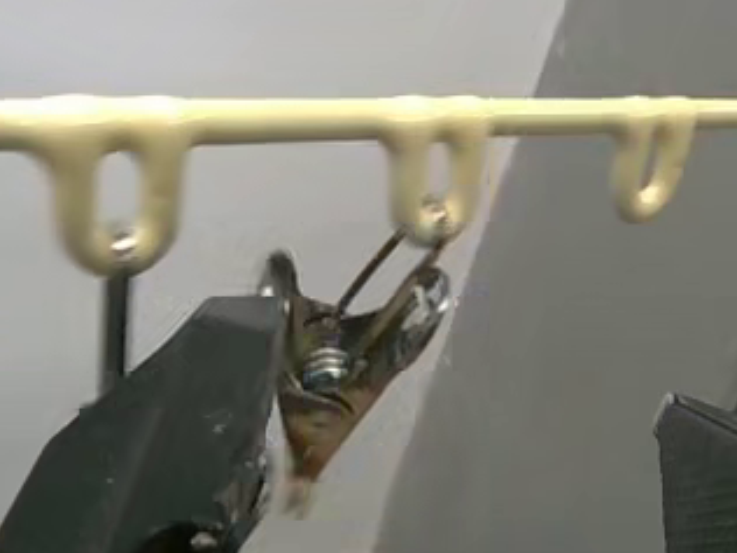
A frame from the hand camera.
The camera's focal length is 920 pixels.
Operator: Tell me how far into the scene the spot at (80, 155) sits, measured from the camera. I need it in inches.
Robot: Roughly 3.9 inches.
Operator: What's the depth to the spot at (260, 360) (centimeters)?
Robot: Roughly 8.7 centimeters.
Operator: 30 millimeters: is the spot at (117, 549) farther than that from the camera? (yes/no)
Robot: Yes.
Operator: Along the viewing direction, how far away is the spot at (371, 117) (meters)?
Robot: Roughly 0.120 meters.
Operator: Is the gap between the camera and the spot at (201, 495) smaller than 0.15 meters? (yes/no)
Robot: Yes.
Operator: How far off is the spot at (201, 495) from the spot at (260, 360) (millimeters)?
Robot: Roughly 20 millimeters.
